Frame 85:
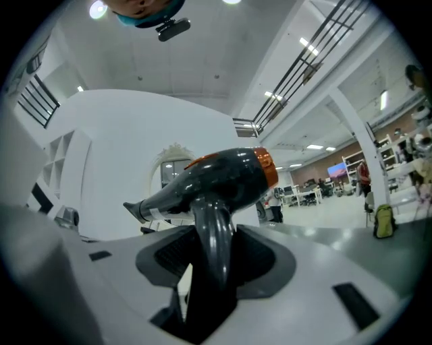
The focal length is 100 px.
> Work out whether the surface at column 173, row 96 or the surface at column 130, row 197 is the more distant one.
the surface at column 173, row 96
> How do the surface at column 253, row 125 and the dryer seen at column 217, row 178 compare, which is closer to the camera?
the dryer seen at column 217, row 178
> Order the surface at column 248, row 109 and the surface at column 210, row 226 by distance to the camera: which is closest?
the surface at column 210, row 226
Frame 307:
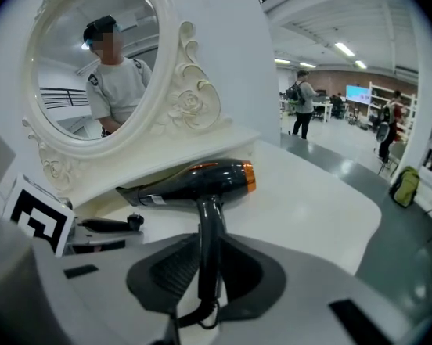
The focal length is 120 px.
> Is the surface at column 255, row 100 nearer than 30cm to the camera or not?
no
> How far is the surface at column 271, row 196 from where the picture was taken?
22.6cm
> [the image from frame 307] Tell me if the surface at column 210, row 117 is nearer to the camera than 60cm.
yes
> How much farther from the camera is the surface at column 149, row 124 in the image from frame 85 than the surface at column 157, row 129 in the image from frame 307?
51.3cm
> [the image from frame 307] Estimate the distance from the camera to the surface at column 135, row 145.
28.5cm
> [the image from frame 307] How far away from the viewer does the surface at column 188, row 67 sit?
23.3cm
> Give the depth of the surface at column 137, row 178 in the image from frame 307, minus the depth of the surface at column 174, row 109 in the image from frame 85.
-72.5cm
